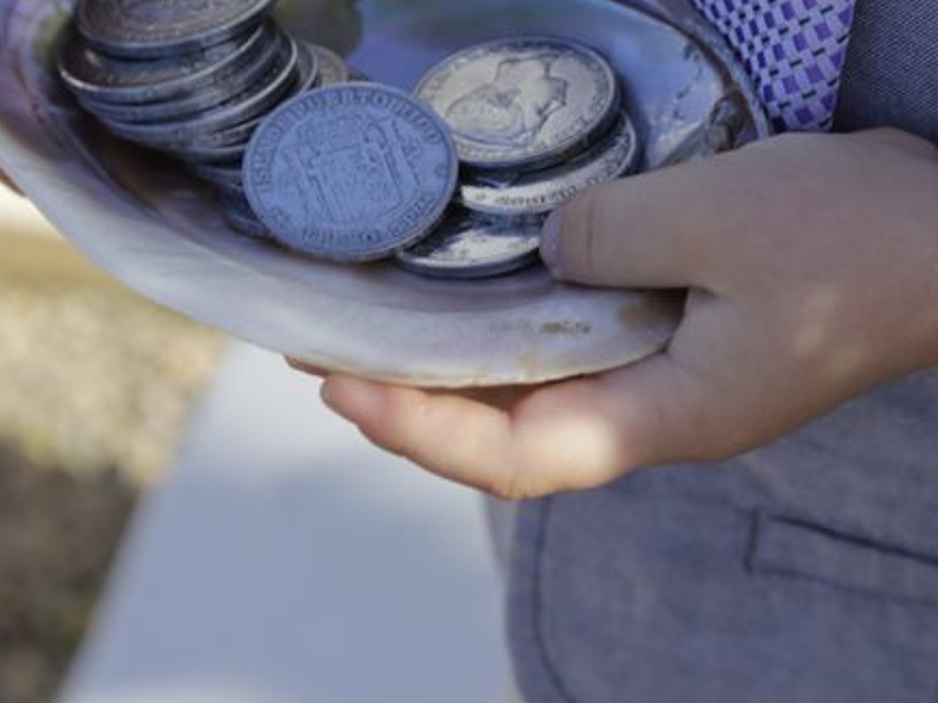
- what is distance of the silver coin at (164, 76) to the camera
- approximately 50.6 cm
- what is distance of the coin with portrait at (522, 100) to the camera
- approximately 50.7 cm
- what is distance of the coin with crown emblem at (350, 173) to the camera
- approximately 49.1 cm
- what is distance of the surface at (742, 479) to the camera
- approximately 52.7 cm
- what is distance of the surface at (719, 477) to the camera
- approximately 52.9 cm
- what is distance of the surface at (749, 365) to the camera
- approximately 46.1 cm
